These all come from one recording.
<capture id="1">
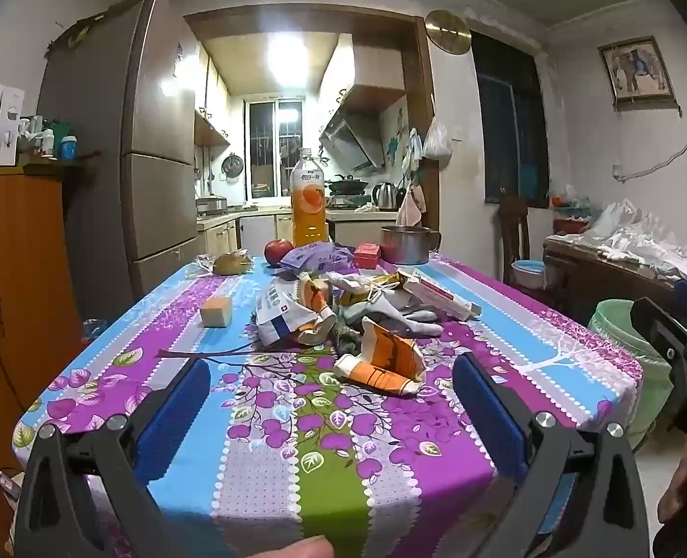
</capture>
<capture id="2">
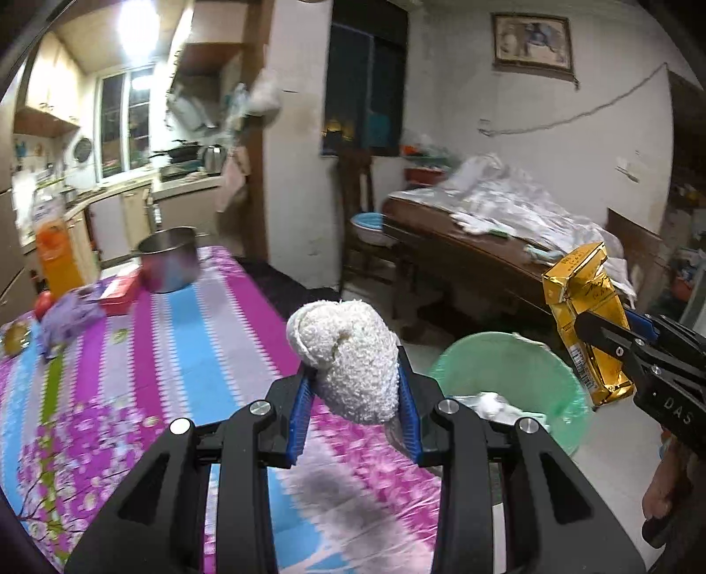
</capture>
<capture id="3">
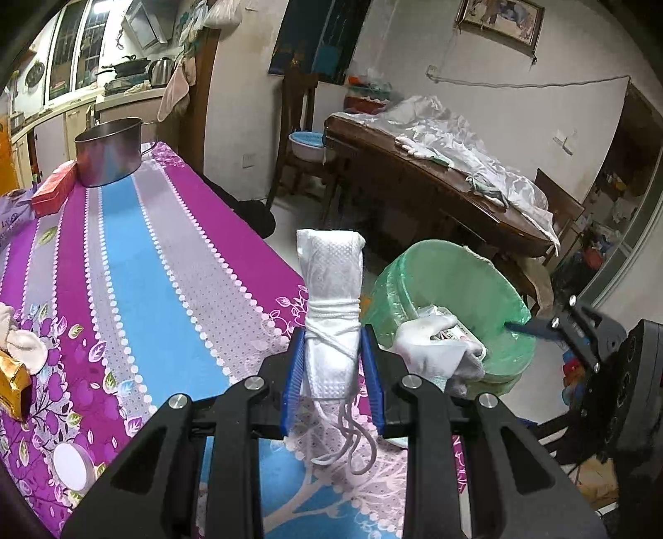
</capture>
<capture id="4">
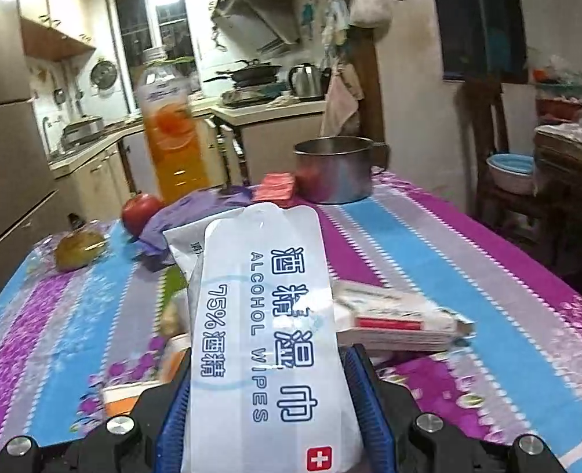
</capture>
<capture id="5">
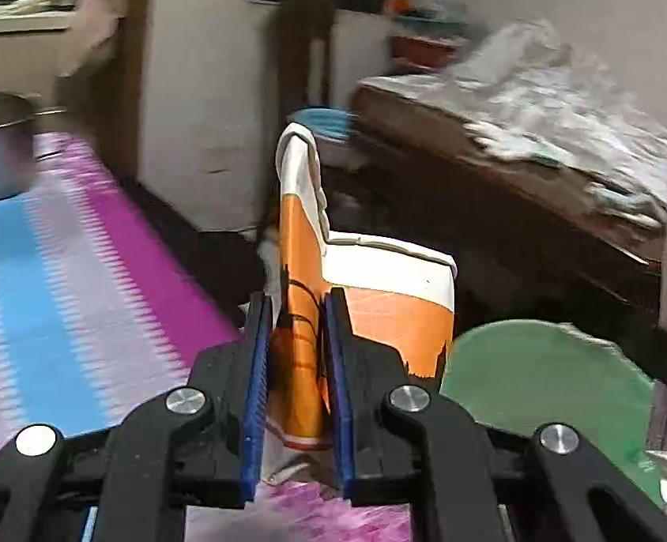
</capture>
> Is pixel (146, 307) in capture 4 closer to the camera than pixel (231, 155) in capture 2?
yes
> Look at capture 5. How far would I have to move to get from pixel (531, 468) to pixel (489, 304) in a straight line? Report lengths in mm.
around 1362 millimeters
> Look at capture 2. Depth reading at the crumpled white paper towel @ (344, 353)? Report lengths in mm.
around 91 millimeters
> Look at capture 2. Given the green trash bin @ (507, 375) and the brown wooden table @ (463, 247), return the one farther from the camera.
the brown wooden table
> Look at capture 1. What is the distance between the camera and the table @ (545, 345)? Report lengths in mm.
around 321 millimeters
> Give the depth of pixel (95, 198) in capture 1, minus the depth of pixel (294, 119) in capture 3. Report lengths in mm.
-703 millimeters
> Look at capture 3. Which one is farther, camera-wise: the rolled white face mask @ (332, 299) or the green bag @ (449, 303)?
the green bag
